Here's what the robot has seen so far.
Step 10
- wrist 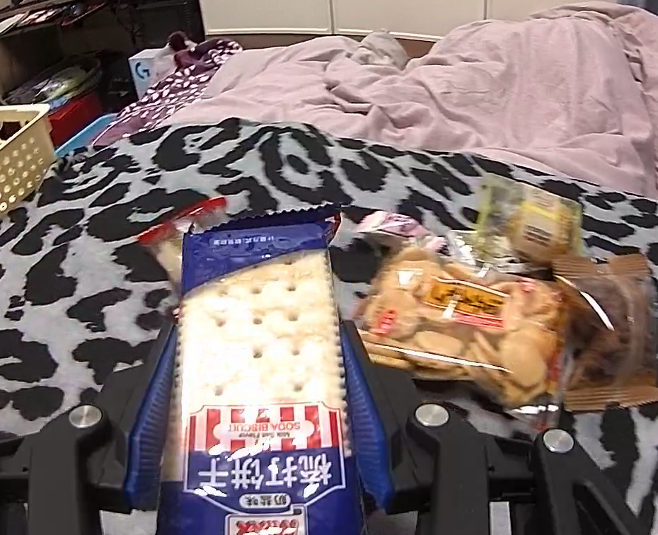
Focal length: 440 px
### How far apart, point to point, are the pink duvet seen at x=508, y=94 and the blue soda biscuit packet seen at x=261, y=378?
75.5 cm.

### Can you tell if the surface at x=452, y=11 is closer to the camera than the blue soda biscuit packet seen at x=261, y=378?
No.

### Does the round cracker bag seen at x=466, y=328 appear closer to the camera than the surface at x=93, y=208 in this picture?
Yes.

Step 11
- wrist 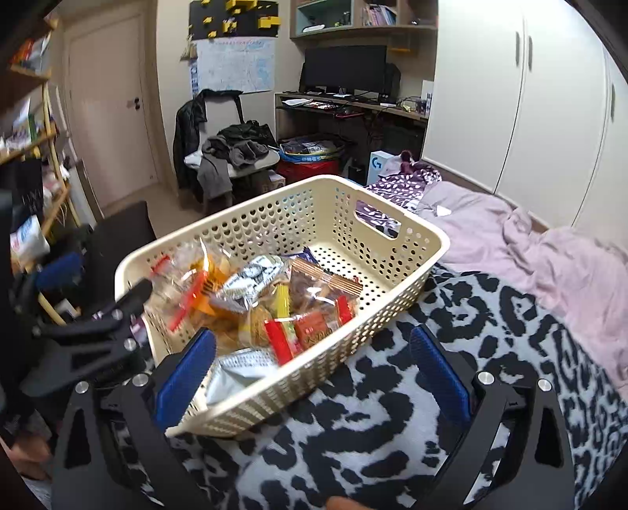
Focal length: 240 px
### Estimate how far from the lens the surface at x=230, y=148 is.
122.2 cm.

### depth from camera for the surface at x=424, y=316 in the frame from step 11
19.8 cm.

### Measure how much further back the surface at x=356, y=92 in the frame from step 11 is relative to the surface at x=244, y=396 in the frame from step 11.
150.5 cm.

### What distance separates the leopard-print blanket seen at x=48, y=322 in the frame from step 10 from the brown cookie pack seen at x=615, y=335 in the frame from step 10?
28.3 cm.

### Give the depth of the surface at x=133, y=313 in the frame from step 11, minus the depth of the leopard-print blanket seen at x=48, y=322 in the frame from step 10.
-8.5 cm.

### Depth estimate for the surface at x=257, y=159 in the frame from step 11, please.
127.2 cm.

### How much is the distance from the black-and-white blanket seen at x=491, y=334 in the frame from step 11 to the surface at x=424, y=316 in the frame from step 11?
7.8 cm.

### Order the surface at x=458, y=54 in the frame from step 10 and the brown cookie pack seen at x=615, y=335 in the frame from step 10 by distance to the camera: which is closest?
The brown cookie pack seen at x=615, y=335 in the frame from step 10.

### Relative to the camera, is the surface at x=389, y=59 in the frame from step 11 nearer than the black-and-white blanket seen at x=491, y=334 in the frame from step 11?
No.

